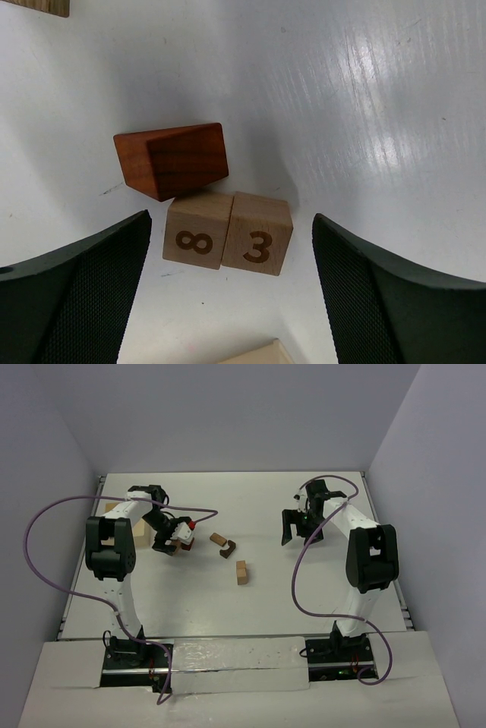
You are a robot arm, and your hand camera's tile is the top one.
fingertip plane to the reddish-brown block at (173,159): 1.5 cm.
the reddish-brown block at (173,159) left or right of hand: Left.
